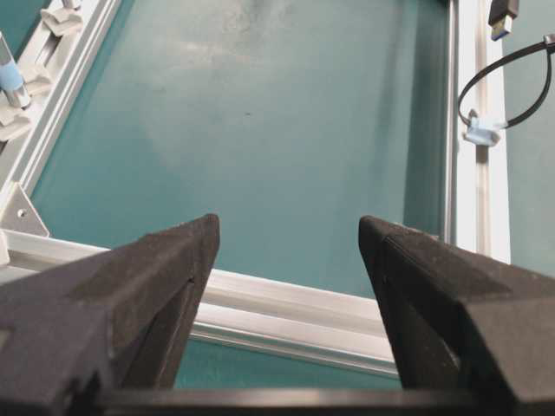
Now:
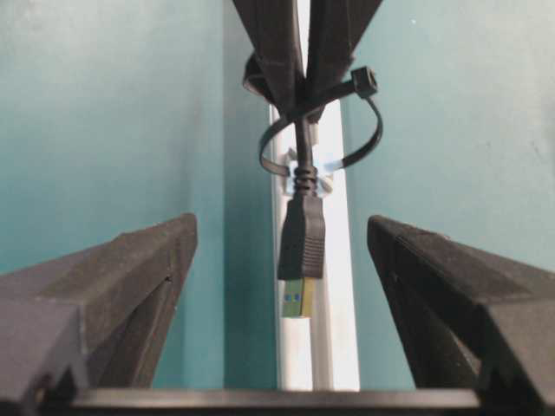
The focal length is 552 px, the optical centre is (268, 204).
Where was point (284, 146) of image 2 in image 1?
[468, 106]
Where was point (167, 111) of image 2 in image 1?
[373, 91]
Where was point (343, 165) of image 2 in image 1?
[508, 126]
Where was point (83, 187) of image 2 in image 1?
[312, 124]
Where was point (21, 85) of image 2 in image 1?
[276, 58]
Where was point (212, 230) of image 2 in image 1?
[398, 167]
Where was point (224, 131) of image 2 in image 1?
[410, 109]
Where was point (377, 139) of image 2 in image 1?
[540, 102]
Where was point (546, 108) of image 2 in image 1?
out of view
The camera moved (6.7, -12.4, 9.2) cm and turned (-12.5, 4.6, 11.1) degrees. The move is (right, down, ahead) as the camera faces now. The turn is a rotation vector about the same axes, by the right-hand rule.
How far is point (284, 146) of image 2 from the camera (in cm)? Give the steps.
Match in image 1: (468, 106)
Lens distortion: small
Without the rotation = (468, 106) rotated by (12.5, -4.6, -11.1) degrees = (396, -56)
Disparity in y = -56 - 146 = -202 px
Pixels from centre = -56 - 204 = -260 px
Depth = (focal length × move down - pixels from centre × move ahead) / disparity = (552 × (-12.4) - (-260) × 9.2) / (-202) = (-6844.8 - (-2392)) / (-202) = -4452.8 / (-202) = 22.0 cm
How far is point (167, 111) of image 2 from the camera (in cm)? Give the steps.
Match in image 1: (373, 91)
Lens distortion: small
Without the rotation = (373, 91) rotated by (12.5, -4.6, -11.1) degrees = (297, -55)
Disparity in y = -55 - 111 = -166 px
Pixels from centre = -55 - 204 = -259 px
Depth = (focal length × move down - pixels from centre × move ahead) / disparity = (552 × (-12.4) - (-259) × 9.2) / (-166) = (-6844.8 - (-2382.8)) / (-166) = -4462 / (-166) = 26.9 cm
